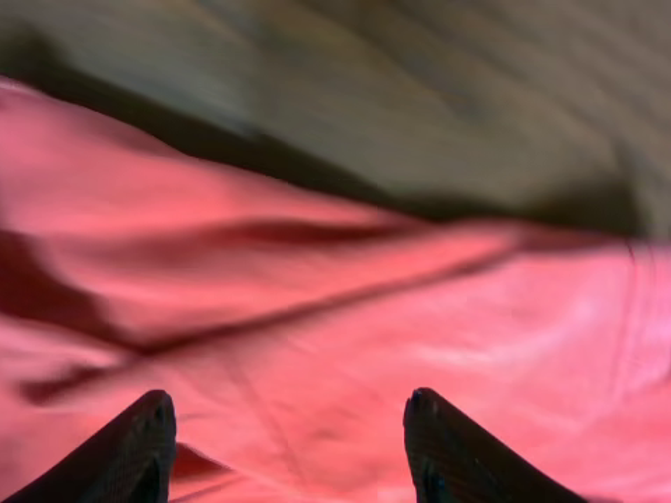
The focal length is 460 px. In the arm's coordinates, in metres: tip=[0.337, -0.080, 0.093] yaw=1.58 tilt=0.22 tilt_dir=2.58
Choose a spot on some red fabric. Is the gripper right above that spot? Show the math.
Red fabric: pixel (112, 270)
Where the gripper would land: (262, 276)
Gap right in the picture ≈ -0.058 m
Gap up in the picture ≈ 0.004 m
Picture right, in the arm's axes = (cos(yaw), sin(yaw)) = (cos(1.58), sin(1.58)) = (-0.009, 1.000)
Picture up, in the arm's axes = (-sin(yaw), cos(yaw)) = (-1.000, -0.009)
Move = gap right × picture right + gap up × picture up = -0.058 × (-0.009, 1.000) + 0.004 × (-1.000, -0.009) = (-0.003, -0.058) m
Target = tip + move = (0.337, -0.080) + (-0.003, -0.058) = (0.334, -0.138) m
Length of the move = √((-0.003)² + (-0.058)²) = 0.058 m
Lined up (within 0.02 m)? 0.058 ≥ 0.02, so no
